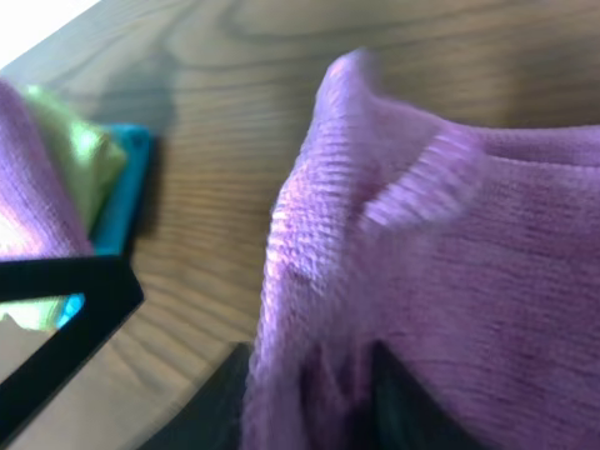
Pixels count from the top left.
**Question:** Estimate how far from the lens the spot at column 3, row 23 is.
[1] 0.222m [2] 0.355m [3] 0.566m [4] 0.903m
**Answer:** 3

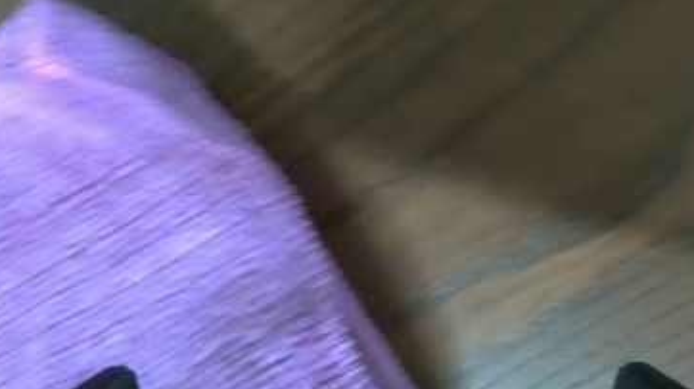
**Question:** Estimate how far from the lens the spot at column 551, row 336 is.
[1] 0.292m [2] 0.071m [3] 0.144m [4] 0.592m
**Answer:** 3

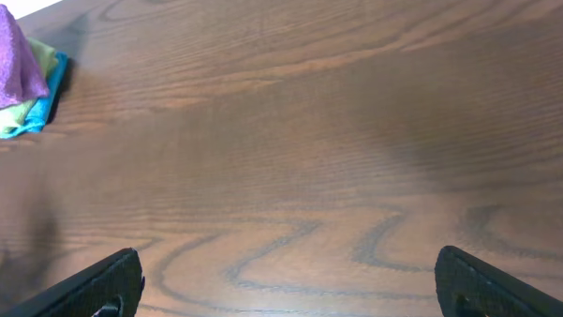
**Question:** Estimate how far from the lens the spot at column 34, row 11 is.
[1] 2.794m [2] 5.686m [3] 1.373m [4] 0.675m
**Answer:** 4

